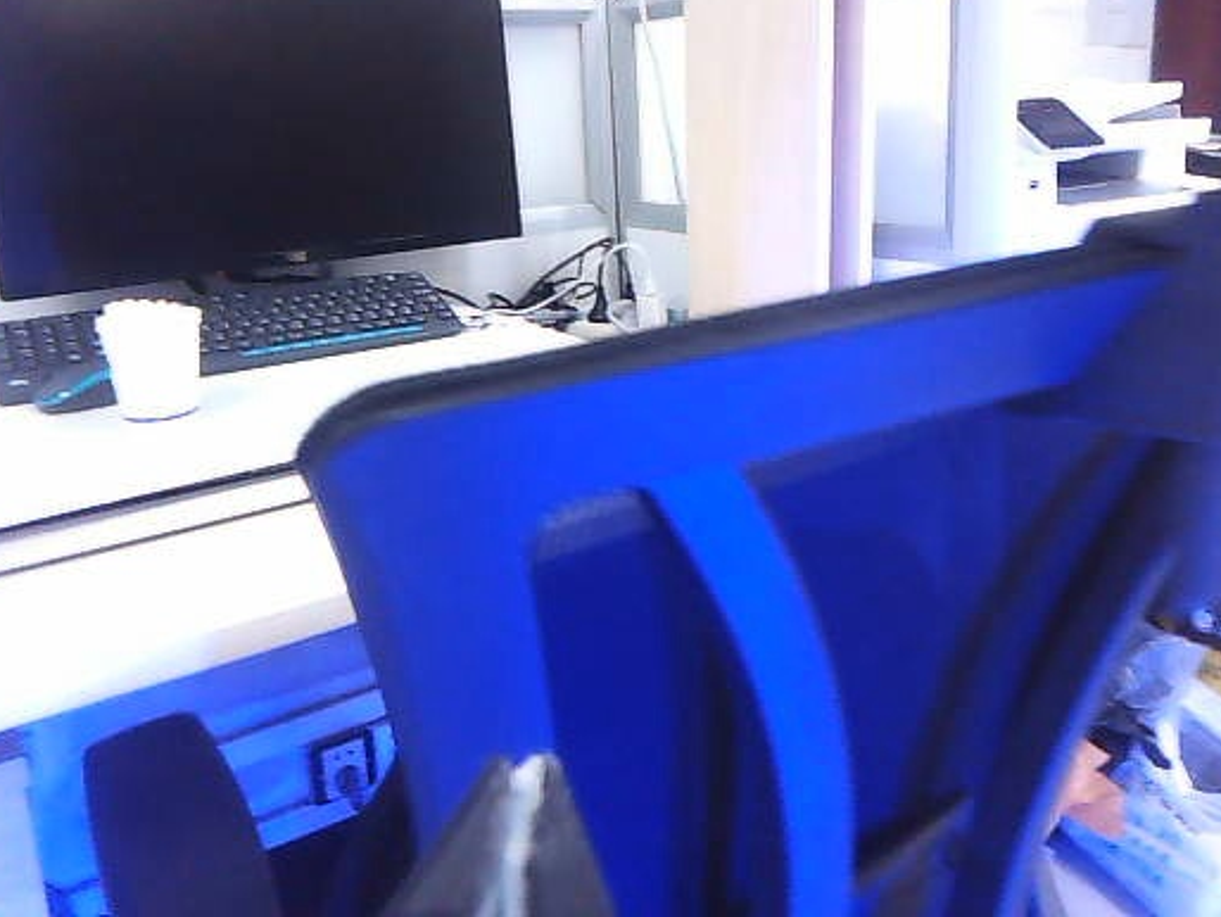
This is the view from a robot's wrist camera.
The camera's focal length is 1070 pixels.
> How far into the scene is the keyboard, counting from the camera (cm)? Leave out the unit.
114.1
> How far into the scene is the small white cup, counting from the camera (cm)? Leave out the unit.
87.4
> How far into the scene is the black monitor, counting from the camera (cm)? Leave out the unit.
114.1
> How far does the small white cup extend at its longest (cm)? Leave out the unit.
9.9
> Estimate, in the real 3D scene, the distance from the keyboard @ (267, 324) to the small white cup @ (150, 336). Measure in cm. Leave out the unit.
26.8
